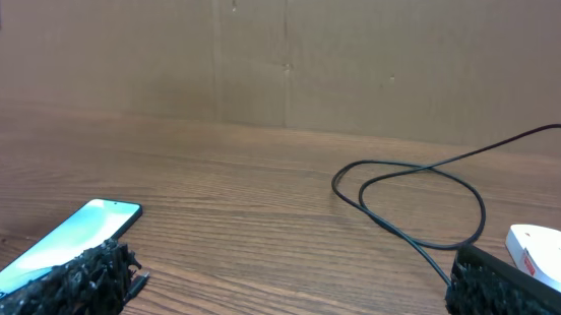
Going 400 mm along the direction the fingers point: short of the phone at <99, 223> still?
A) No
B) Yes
A) No
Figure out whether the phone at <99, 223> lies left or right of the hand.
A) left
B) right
A) left
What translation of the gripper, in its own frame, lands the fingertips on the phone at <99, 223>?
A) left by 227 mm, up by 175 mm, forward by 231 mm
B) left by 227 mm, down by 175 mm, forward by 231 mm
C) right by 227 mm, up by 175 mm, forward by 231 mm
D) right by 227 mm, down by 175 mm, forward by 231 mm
B) left by 227 mm, down by 175 mm, forward by 231 mm
